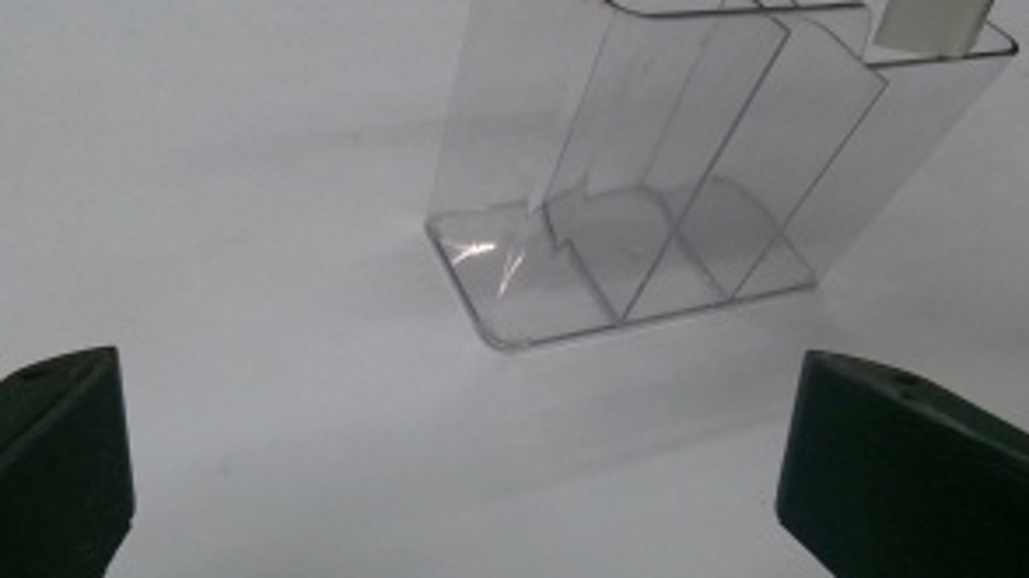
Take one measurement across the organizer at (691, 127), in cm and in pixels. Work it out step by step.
Real size ≈ 13.4 cm
Edge pixels: (442, 154), (925, 154)
Apparent size = 925 - 442 = 483 px
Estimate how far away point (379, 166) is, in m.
0.263
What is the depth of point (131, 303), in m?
0.214
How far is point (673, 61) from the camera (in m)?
0.151
